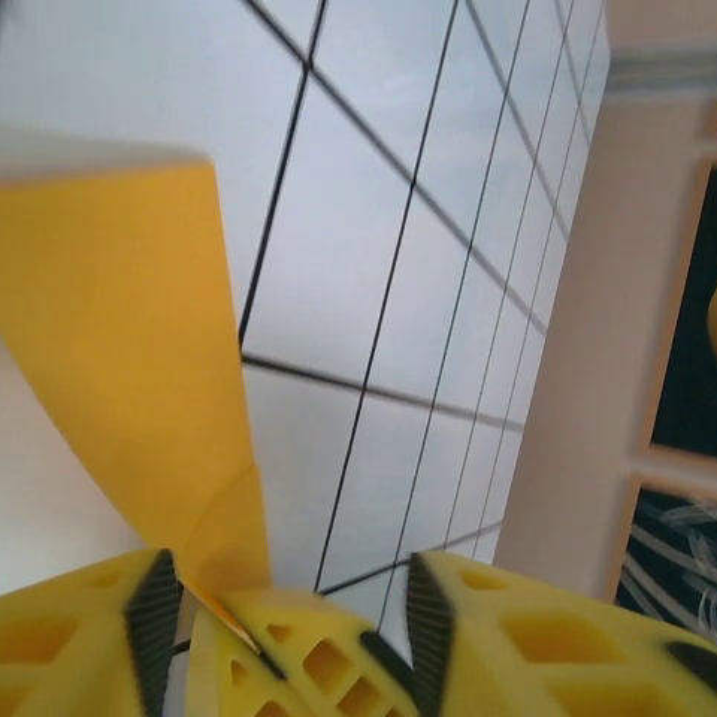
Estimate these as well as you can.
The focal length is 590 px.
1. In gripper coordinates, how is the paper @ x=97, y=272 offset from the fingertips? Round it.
left: 0.05m, up: 0.03m, forward: 0.07m
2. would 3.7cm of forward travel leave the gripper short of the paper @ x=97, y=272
yep
